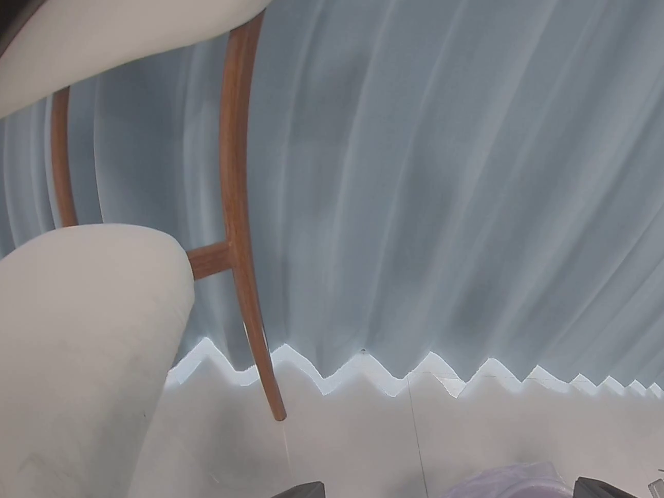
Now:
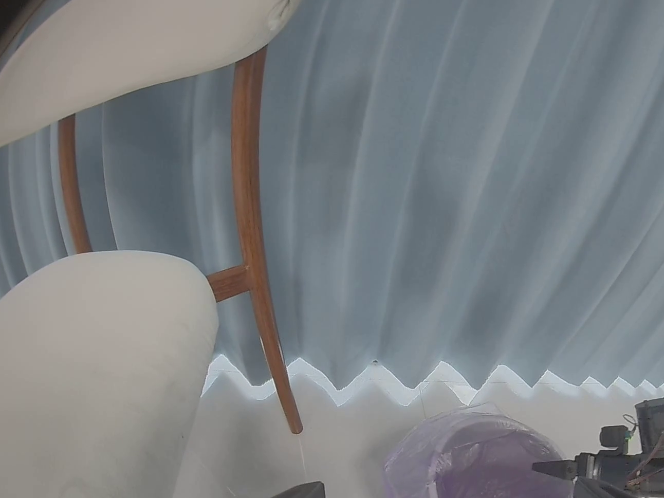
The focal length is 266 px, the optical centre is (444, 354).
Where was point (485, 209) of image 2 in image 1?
[482, 196]
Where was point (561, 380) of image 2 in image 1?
[552, 376]
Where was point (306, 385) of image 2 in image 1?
[291, 372]
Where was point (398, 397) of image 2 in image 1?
[385, 387]
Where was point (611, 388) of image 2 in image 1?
[601, 387]
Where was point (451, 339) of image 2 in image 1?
[441, 330]
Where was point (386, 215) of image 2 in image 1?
[379, 198]
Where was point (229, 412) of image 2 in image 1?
[212, 398]
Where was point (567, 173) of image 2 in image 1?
[567, 165]
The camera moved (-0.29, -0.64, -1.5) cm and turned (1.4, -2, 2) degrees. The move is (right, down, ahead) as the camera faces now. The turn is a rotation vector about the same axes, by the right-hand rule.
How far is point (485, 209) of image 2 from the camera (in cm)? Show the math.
Match in image 1: (482, 196)
Lens distortion: too large to triangulate
Estimated depth ≈ 44.8 cm
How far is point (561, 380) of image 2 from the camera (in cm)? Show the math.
Match in image 1: (552, 376)
Lens distortion: too large to triangulate
Estimated depth ≈ 91.4 cm
